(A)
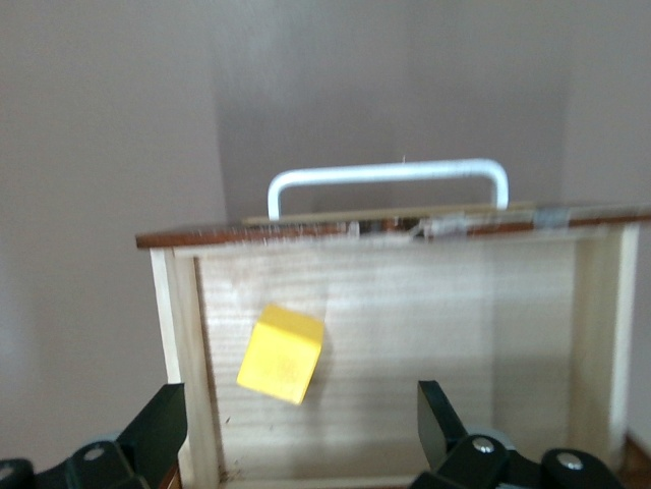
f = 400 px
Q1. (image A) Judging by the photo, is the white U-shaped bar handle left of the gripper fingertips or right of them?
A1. Right.

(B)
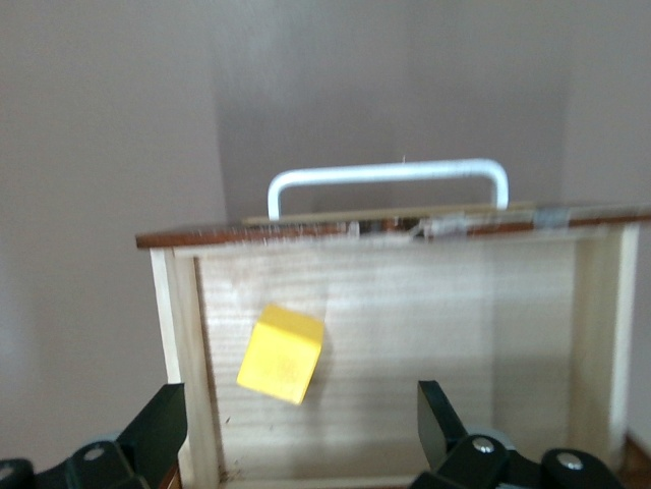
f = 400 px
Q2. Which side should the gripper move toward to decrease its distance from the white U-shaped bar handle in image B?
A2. Right.

